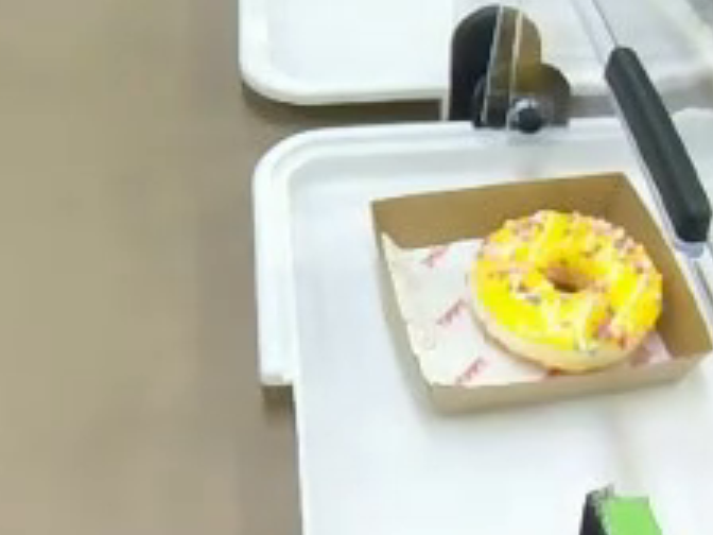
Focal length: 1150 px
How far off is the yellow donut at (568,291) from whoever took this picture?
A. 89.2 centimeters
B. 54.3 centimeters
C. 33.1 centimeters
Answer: B.
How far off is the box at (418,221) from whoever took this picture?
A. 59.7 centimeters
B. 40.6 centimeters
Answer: A.
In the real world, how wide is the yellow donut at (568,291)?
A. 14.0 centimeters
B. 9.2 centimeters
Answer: B.
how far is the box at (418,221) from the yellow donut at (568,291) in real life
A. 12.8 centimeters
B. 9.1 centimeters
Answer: B.
